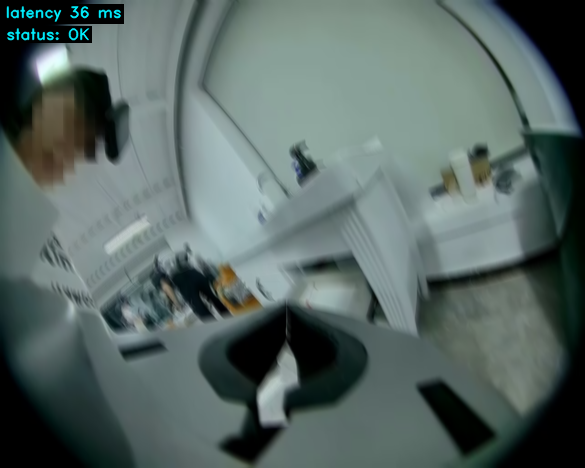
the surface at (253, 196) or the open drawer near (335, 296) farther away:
surface at (253, 196)
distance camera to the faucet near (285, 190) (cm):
77.3
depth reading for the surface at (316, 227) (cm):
25.2
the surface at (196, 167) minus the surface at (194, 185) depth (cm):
-44.0
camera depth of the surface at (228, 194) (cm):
139.1
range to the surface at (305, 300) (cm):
42.5
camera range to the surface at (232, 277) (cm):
210.7
